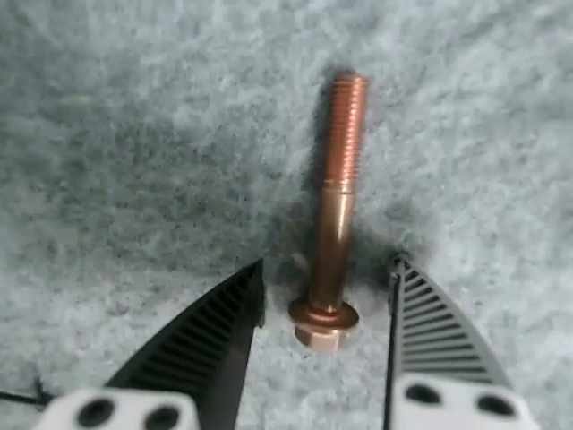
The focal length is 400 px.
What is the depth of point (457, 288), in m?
0.128
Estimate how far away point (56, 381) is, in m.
0.155
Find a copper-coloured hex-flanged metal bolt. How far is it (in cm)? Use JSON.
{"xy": [323, 318], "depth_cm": 12.2}
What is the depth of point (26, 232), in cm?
13.7
